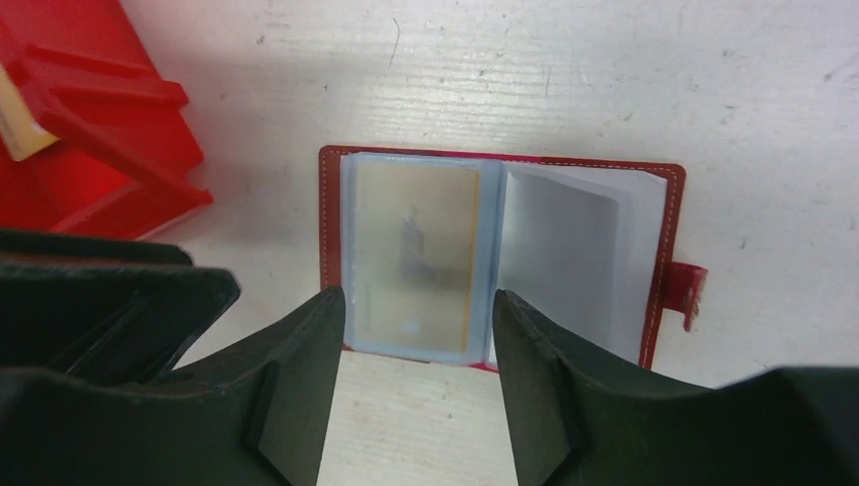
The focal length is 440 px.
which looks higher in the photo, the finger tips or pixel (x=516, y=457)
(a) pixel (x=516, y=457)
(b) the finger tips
b
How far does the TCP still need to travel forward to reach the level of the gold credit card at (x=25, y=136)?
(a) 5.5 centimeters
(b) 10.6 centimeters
b
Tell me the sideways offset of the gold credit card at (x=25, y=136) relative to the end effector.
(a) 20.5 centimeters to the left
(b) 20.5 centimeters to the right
a
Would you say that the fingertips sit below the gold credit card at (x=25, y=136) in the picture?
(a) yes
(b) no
a
